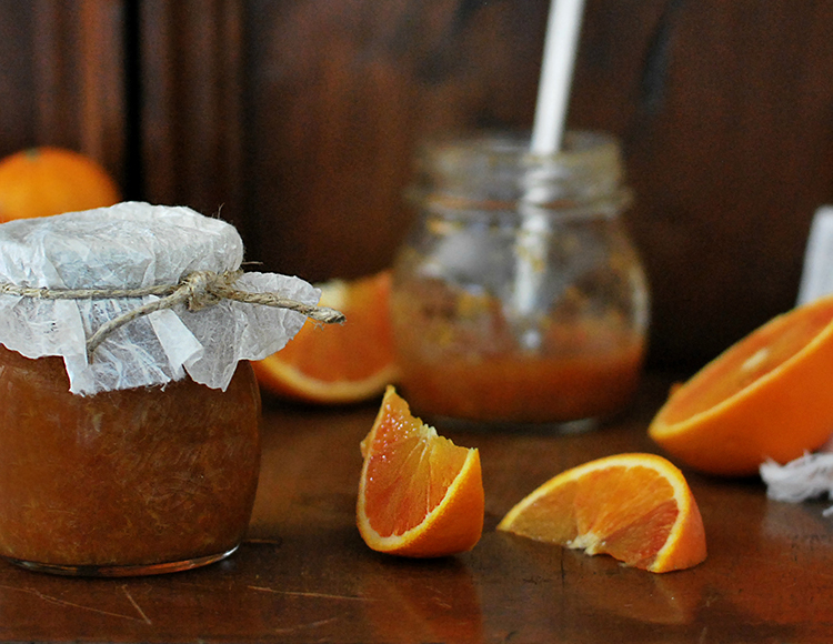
Operator: Which of the two, the mason jar at pixel (520,284) or the orange slice at pixel (618,512), is further from the camera?
Robot: The mason jar.
Operator: In terms of distance from the camera, does pixel (158,512) exceed the jar rim at pixel (521,170)? True or false?
Robot: False.
Operator: how far is it the jar rim at pixel (521,170) to the marmalade inside mason jar at pixel (502,370)
Give it in m. Round it.
Robot: 0.07 m.
Operator: The marmalade inside mason jar at pixel (502,370) — depth in m? Round it.
Robot: 0.54 m.
Operator: Next, the distance between the orange slice at pixel (618,512) and the mason jar at pixel (520,284). Give it in m. Round it.
Robot: 0.12 m.
Operator: Looking at this photo, what's the depth of pixel (742,239) in m? Round it.
Robot: 0.62 m.
Operator: What's the distance to pixel (202,305) from the camera position in m? Round it.
Robot: 0.41 m.
Operator: Estimate the distance from the camera to pixel (20,243). Give it in m. Round it.
Robot: 0.40 m.
